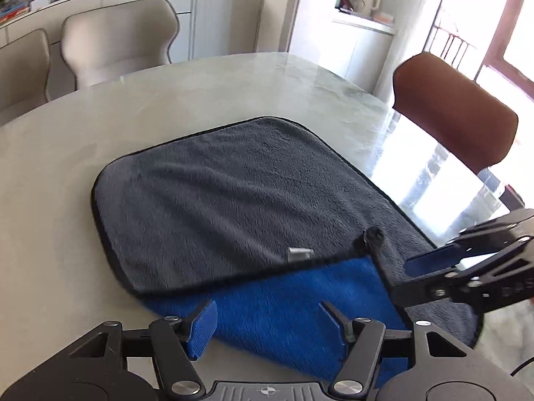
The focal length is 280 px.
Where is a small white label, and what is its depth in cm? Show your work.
Location: (300, 254)
Edge pixels: (287, 255), (313, 255)
Size in pixels = 313 - 287 = 26 px
Real size: about 2.3 cm
Distance = focal length * real size / size in pixels = 280 * 2.3 / 26 = 24.8 cm
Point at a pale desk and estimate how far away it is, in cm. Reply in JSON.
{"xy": [44, 199], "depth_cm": 23.5}
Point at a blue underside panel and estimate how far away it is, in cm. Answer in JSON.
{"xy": [288, 306], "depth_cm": 20.1}
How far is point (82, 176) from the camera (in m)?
0.26
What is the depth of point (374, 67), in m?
1.91
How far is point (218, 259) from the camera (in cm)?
22.2
